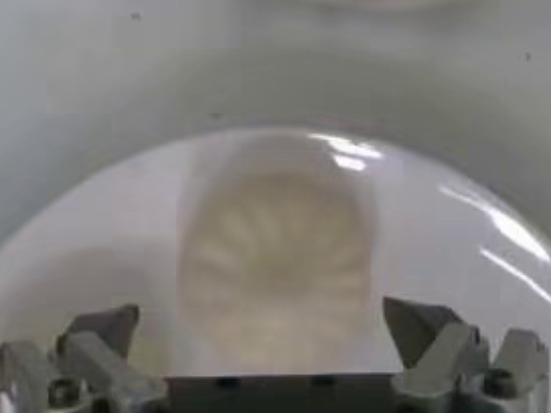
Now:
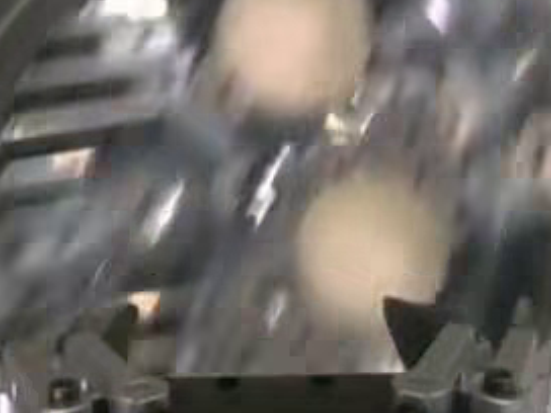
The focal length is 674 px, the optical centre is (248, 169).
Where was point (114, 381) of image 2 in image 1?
on the gripper
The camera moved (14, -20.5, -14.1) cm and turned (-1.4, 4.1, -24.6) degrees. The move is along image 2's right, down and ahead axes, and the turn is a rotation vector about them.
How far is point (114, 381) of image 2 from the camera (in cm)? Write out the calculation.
In image 1: it moves with the camera, so can't triangulate
Estimated depth ≈ 15.4 cm
